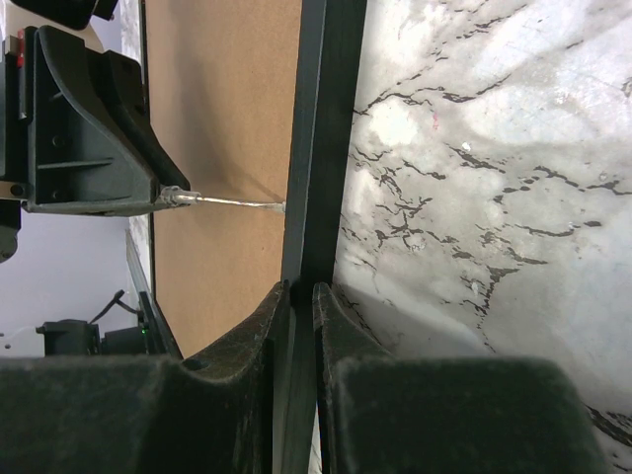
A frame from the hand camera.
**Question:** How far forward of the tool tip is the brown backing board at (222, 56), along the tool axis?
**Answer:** Approx. 13.2 centimetres

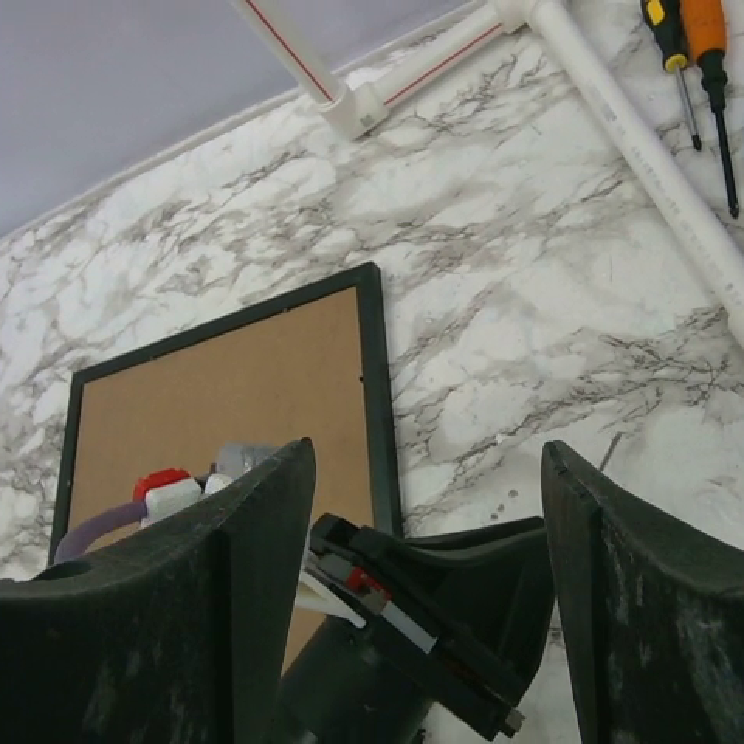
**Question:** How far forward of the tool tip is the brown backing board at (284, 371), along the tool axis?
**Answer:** Approx. 23.4 centimetres

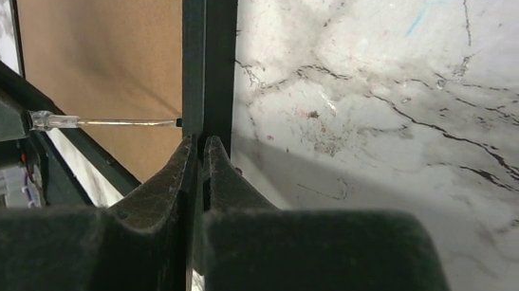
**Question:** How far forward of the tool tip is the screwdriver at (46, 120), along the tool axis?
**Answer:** Approx. 2.2 centimetres

